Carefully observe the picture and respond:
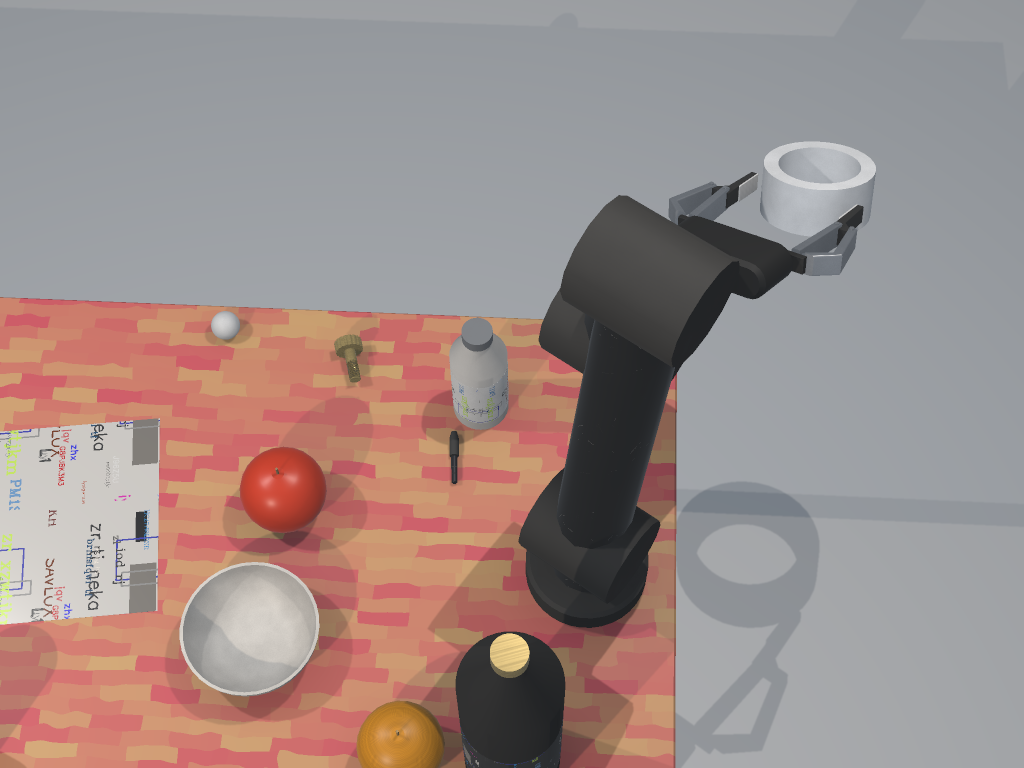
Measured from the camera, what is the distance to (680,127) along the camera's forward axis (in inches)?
101.30

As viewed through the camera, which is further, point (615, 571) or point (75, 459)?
point (75, 459)

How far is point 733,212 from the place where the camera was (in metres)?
2.50

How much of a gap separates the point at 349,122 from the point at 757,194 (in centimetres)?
66.0

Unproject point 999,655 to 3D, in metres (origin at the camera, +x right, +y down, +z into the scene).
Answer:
(0.655, 0.365, 2.160)

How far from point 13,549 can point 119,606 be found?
12.7 centimetres

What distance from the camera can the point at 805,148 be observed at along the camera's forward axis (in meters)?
1.52

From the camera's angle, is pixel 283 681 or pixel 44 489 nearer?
pixel 283 681

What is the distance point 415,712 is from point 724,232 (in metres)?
0.51

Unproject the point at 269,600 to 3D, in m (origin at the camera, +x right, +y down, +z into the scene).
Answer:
(-0.235, 0.210, 1.556)

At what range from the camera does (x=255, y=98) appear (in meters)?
2.61

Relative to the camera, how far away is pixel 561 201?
250.8 cm

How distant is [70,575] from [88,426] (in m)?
0.16

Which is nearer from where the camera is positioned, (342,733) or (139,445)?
(342,733)

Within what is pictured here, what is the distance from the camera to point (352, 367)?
1.66 meters

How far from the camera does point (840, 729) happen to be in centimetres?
211.4

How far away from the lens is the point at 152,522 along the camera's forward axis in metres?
1.60
